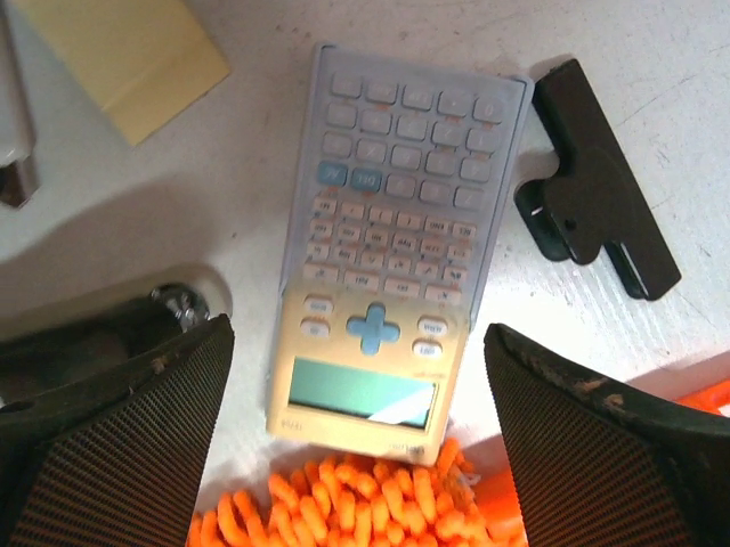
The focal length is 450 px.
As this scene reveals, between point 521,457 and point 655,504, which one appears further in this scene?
point 521,457

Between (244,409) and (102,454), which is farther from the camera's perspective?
(244,409)

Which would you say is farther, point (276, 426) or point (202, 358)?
point (276, 426)

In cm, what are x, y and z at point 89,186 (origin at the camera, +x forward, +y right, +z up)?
(19.1, -11.7, 3.9)

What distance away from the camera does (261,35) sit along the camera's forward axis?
174 millimetres

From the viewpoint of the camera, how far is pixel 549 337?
0.652 feet

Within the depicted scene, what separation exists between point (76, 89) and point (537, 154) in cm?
18.8

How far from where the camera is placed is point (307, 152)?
0.170m

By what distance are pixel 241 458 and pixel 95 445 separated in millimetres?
158

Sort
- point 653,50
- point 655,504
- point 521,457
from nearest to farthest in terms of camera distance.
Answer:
point 655,504 → point 521,457 → point 653,50

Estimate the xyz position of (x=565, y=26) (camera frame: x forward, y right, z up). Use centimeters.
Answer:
(16.9, 7.6, 9.5)

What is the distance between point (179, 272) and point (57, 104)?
0.083 m

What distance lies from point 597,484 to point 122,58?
0.670 ft

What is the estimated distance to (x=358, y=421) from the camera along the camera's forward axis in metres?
0.195

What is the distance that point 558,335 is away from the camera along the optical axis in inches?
7.80

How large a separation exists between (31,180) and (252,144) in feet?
0.318

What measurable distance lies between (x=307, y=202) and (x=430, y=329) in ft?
0.230

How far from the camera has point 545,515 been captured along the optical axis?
3.95 inches

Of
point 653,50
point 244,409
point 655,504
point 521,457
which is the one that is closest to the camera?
point 655,504

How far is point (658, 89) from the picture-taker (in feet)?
0.567

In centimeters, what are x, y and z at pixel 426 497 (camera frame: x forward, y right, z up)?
(18.6, 2.6, -9.1)

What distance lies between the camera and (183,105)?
0.179 metres

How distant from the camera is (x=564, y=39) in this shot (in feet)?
0.557
